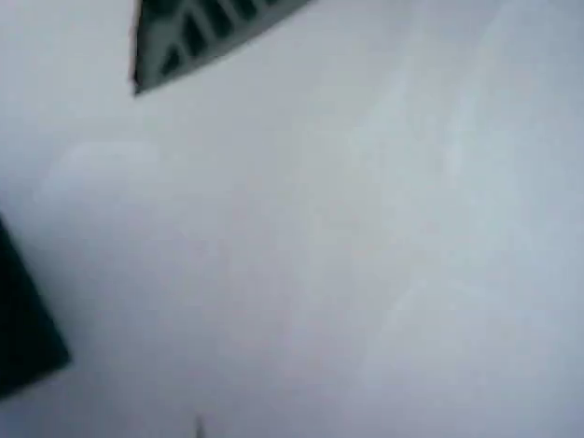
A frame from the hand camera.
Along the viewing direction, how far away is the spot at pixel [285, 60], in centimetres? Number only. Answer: 8.0
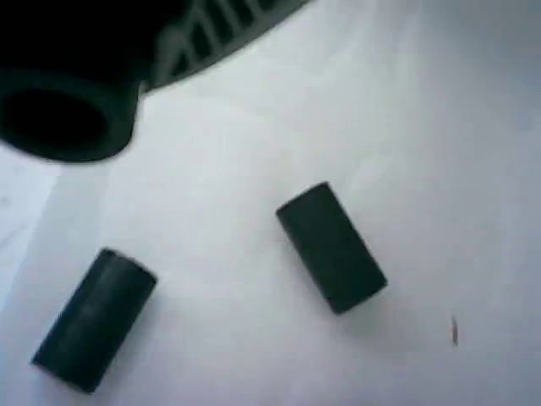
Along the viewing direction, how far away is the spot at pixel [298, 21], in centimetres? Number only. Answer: 15.3
